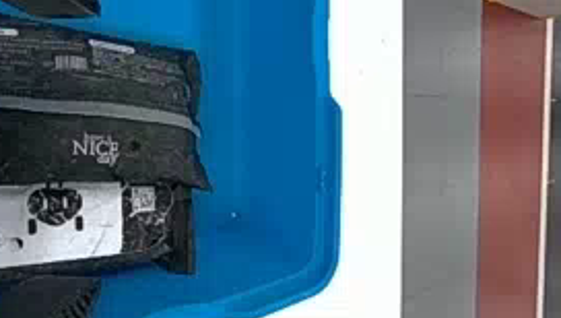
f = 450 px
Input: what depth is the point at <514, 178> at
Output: 258.3cm.
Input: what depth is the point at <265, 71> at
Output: 30.4cm.
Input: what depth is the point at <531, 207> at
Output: 276.4cm.
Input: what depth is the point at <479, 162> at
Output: 231.2cm.
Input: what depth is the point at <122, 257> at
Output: 23.9cm.
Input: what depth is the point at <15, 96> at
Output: 19.8cm.
